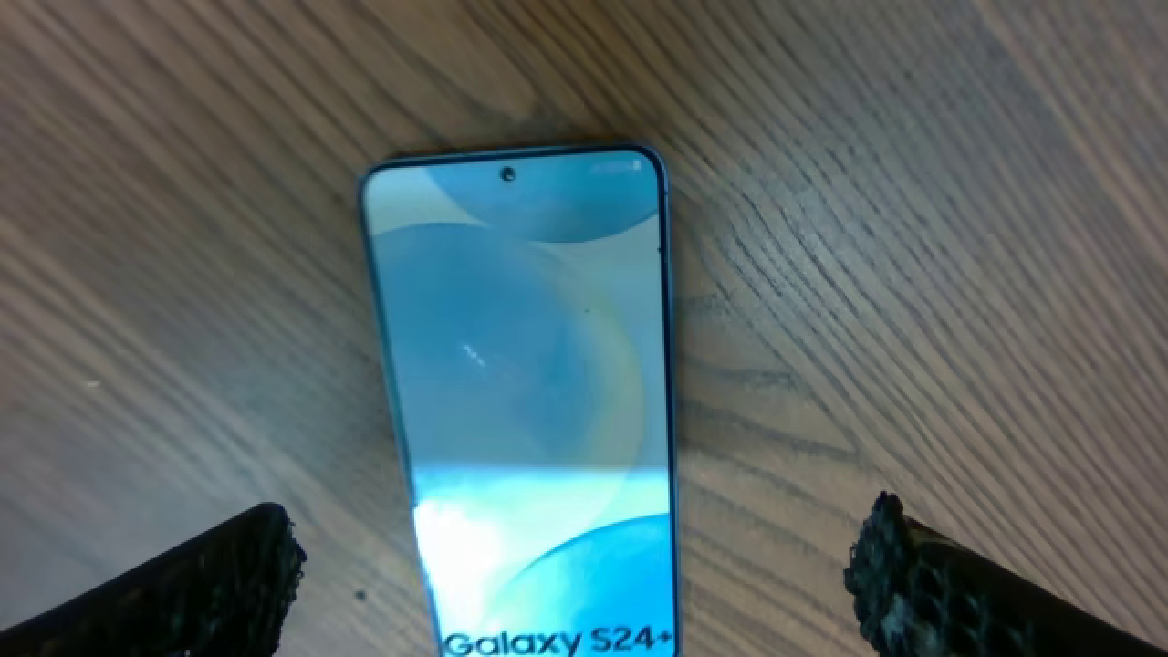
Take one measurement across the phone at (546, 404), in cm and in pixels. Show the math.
Physical size ≈ 8.0 cm
Edge pixels: (391, 412), (670, 399)
Size in pixels = √((670 - 391)² + (412 - 399)²) = 279 px
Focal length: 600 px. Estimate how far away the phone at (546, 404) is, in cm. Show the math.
Distance from the camera = focal length × physical size / size in pixels = 600 × 8.0 / 279 = 17.2 cm
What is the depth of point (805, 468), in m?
0.183
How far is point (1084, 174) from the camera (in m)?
0.159
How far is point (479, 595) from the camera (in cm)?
18.8
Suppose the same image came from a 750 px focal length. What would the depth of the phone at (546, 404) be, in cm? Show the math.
Distance from the camera = focal length × physical size / size in pixels = 750 × 8.0 / 279 = 21.5 cm
